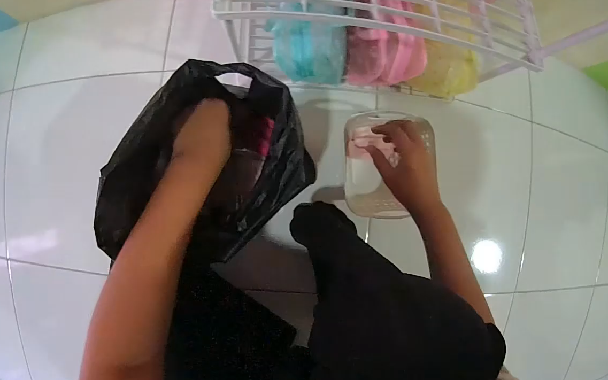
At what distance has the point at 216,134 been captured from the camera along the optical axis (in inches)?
14.22

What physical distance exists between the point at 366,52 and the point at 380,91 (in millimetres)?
115

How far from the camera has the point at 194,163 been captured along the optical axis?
0.336 m

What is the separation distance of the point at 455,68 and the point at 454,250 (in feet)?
0.895

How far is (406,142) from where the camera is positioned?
43.0 centimetres

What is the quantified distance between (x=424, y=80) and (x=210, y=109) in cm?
37.5

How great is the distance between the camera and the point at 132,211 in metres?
0.300

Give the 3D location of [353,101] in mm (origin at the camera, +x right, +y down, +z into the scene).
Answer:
(93, -165, 592)

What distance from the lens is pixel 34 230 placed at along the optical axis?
543mm

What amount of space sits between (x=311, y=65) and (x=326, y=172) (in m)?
0.201

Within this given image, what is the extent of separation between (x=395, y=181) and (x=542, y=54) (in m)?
0.285

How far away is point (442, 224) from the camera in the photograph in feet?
1.335

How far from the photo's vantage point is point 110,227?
11.09 inches

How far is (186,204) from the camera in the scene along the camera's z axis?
31.4 cm

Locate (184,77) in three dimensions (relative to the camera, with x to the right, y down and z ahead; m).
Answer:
(-0.119, -0.118, 0.308)

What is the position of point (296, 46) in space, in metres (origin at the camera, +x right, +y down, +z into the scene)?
(-0.008, -0.202, 0.429)

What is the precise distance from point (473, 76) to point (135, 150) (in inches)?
19.35

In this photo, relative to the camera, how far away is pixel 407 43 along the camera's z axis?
1.386 feet
